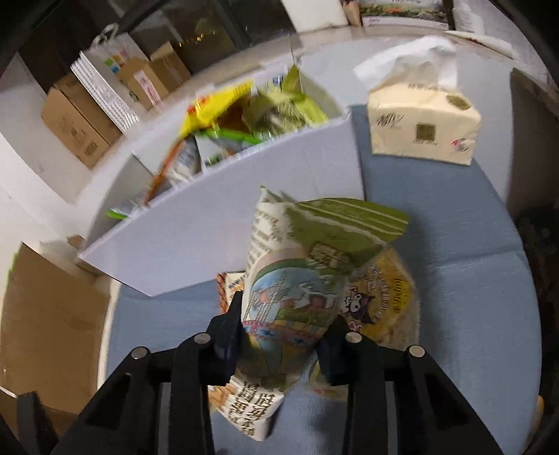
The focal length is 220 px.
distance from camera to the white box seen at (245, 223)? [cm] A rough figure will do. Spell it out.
sixteen centimetres
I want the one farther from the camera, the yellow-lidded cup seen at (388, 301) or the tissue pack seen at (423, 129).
the tissue pack
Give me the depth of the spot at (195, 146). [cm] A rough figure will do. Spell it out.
fifteen centimetres
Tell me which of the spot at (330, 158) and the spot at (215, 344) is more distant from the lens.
the spot at (330, 158)
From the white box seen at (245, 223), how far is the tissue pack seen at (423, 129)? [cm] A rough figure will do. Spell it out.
twenty-one centimetres
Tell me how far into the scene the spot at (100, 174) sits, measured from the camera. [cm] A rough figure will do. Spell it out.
forty-three centimetres
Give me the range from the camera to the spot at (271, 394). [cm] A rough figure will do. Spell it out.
nine centimetres
